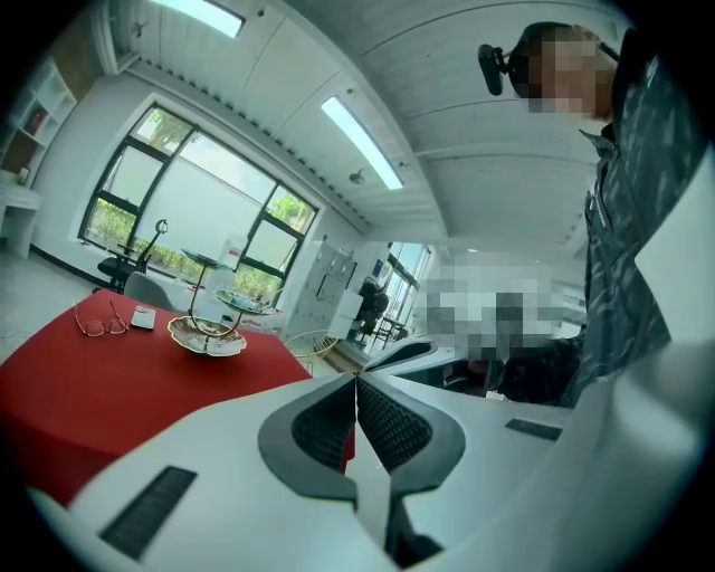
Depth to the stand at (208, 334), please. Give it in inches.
16.7 in.
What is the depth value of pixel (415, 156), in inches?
57.2 in.
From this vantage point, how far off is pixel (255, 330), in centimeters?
243.0 cm.
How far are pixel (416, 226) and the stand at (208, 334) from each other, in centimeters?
343.5 cm.
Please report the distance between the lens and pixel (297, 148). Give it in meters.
2.109 m.
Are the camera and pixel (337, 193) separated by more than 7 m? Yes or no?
No.
